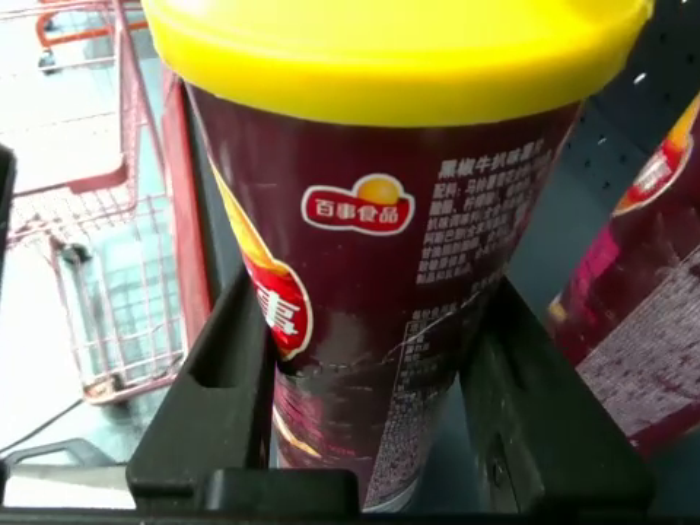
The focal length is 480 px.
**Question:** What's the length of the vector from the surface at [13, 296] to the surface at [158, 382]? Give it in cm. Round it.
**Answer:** approx 62 cm

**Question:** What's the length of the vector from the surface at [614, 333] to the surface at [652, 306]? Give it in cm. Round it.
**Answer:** approx 2 cm

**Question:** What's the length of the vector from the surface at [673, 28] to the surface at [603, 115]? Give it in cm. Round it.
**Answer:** approx 8 cm

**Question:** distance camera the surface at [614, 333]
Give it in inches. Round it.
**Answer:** Looks like 7 in.

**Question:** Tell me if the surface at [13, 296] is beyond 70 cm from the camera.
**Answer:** Yep.

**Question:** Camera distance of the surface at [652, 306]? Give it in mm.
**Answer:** It's 152 mm away.

